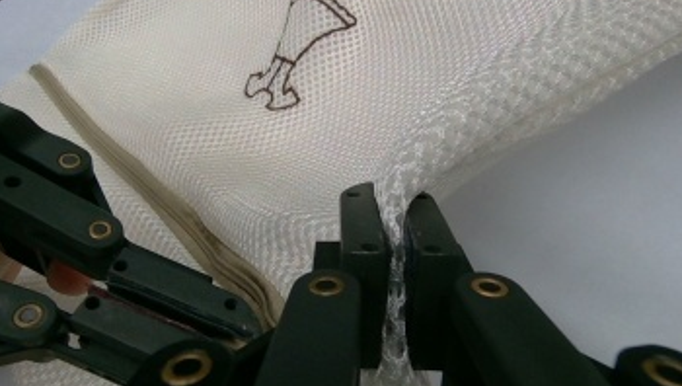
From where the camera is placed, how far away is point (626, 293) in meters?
0.144

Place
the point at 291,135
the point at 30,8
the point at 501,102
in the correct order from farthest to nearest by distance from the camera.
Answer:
1. the point at 30,8
2. the point at 291,135
3. the point at 501,102

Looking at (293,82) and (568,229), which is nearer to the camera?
(568,229)

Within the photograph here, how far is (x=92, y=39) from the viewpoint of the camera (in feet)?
1.084

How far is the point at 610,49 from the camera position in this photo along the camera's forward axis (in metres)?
0.113

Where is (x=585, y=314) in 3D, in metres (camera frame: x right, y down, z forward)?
(0.084, 0.042, 0.143)

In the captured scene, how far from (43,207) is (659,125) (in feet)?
0.726

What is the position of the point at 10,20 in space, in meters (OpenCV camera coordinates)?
(-0.296, -0.154, 0.385)

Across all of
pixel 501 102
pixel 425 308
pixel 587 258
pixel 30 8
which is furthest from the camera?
pixel 30 8

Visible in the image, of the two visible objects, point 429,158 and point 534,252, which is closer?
point 429,158

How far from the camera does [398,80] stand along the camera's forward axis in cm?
21.5

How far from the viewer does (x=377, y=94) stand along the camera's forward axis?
215mm

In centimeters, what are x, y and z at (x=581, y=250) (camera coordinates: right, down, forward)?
(8.9, 2.1, 15.5)

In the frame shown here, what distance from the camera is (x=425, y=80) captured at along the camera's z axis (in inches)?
8.25

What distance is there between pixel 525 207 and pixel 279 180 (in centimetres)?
10.9

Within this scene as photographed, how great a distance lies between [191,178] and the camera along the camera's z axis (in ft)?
0.709

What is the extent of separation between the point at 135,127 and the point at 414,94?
0.163 m

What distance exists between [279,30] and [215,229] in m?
0.136

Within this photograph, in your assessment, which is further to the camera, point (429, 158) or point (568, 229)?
point (568, 229)

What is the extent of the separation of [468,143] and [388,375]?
61mm

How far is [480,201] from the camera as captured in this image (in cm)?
17.4

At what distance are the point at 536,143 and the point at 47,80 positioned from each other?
32.7cm

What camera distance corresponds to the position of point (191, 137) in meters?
0.232
